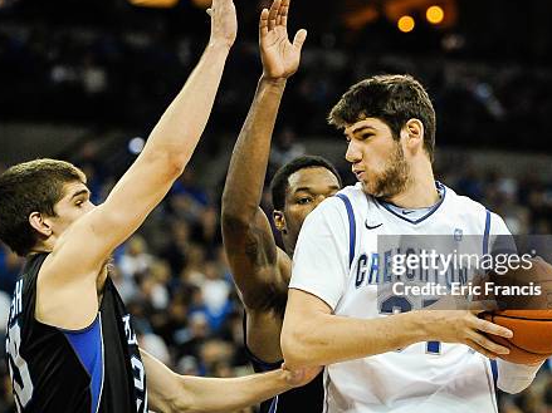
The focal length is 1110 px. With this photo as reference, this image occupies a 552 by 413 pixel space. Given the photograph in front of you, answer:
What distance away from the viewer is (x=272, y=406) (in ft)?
15.8

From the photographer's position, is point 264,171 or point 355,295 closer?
point 355,295

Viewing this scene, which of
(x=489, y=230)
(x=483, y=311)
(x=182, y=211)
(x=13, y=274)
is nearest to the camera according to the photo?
(x=483, y=311)

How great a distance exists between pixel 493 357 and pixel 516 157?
1796cm

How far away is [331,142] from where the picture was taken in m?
19.1

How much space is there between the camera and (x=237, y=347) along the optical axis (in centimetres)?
1192

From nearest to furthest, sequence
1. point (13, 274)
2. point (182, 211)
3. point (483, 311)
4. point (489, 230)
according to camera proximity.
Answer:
1. point (483, 311)
2. point (489, 230)
3. point (13, 274)
4. point (182, 211)

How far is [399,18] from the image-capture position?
2885cm

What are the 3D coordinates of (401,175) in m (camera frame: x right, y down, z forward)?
(0.45, -0.11, 3.96)

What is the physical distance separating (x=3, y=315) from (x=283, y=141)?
6.43 m

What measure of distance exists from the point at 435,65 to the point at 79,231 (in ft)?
62.9

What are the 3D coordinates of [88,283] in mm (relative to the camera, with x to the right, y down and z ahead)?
(-635, 260, 3785)

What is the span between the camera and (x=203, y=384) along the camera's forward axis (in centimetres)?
476

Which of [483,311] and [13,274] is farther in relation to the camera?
[13,274]

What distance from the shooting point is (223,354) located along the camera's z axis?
1108cm

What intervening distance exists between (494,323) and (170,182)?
1200 millimetres

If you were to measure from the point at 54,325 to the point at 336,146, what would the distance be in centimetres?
1542

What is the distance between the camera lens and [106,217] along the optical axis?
12.3ft

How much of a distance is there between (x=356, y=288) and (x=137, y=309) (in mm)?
8428

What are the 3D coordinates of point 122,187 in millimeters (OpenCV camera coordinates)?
(-520, -64, 3774)

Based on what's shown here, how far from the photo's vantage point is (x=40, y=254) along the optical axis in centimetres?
407

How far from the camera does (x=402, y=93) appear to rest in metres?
4.00

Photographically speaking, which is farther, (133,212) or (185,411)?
(185,411)
